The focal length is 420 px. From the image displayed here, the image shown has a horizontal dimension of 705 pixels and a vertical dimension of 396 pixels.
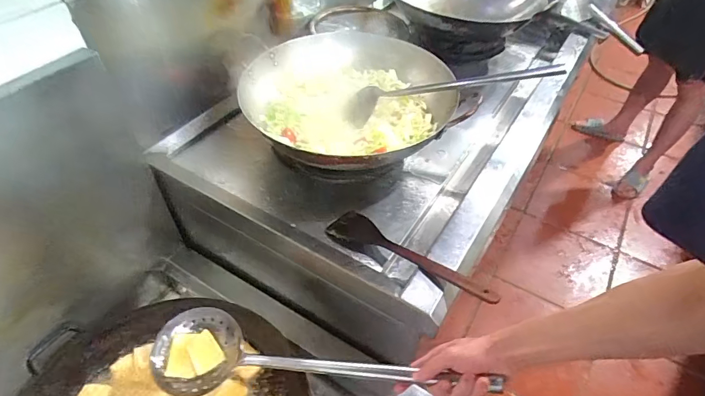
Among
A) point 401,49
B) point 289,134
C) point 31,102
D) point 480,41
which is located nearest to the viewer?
point 31,102

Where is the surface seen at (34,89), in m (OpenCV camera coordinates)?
(-0.542, -0.186, 0.718)

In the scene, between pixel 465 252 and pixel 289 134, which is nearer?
pixel 465 252

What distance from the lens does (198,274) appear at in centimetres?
105.4

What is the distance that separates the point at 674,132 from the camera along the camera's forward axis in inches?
80.43

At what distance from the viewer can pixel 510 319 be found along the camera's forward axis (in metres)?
1.548

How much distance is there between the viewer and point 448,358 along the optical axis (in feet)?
1.773

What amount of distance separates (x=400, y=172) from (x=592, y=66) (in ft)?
6.534

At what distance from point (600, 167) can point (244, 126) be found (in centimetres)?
197.7

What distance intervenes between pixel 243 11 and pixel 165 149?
15.58 inches

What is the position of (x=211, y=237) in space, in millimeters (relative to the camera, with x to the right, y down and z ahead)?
(-349, 98, 1043)

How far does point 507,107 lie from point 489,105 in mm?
78

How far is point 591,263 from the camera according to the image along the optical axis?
177.6 cm

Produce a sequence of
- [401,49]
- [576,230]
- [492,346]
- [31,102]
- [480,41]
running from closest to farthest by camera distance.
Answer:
[492,346] < [31,102] < [401,49] < [480,41] < [576,230]

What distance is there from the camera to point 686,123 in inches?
78.94

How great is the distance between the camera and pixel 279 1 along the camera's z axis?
3.675 feet

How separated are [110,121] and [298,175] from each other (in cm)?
40.1

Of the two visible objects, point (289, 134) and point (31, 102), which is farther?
point (289, 134)

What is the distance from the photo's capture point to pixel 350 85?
3.833 ft

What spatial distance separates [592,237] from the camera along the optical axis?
6.120 feet

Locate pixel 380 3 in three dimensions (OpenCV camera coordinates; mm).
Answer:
(114, -788, 1709)

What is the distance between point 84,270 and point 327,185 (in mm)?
581

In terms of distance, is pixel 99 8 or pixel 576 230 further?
pixel 576 230
